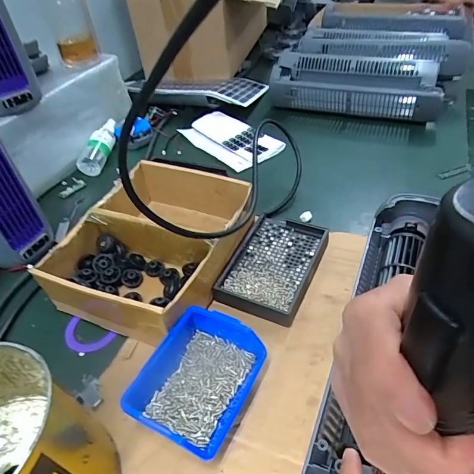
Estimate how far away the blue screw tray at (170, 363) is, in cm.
33.5
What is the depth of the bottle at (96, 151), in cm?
66.2
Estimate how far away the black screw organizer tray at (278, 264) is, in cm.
44.8
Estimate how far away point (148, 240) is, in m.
0.41
